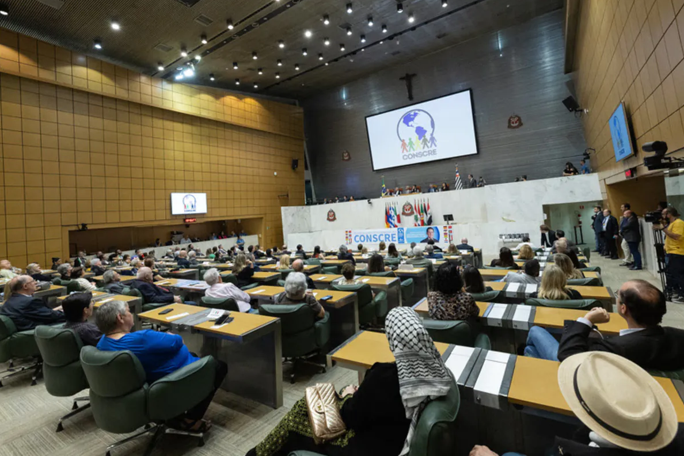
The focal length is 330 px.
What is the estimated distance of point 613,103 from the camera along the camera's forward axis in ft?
22.5

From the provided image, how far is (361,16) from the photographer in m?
12.2

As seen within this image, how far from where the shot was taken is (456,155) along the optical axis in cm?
1535

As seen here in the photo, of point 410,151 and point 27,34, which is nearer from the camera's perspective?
point 27,34

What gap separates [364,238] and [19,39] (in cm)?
1380

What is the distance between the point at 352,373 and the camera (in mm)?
3336

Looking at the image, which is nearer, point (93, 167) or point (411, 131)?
point (93, 167)

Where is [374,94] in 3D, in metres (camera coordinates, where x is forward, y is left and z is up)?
(17.59, -1.76, 7.20)

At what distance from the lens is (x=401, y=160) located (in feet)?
55.2

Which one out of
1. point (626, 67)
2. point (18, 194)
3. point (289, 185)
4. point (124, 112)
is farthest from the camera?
point (289, 185)

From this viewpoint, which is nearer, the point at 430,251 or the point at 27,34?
the point at 430,251

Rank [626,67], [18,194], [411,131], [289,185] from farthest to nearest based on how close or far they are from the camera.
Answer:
1. [289,185]
2. [411,131]
3. [18,194]
4. [626,67]

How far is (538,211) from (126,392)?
12518 millimetres

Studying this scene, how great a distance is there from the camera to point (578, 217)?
12.5 m

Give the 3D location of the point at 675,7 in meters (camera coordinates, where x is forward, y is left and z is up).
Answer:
(3.58, -3.67, 2.43)

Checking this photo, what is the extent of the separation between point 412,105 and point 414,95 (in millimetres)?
590

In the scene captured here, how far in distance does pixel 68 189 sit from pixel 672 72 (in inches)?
632

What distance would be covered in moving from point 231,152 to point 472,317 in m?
16.8

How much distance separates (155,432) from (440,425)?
2.35 m

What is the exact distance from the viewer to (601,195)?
10077mm

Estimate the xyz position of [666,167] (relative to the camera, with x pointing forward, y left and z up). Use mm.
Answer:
(3741, -3737, 693)

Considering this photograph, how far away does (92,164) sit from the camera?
12.5 m

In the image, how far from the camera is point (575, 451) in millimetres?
1013
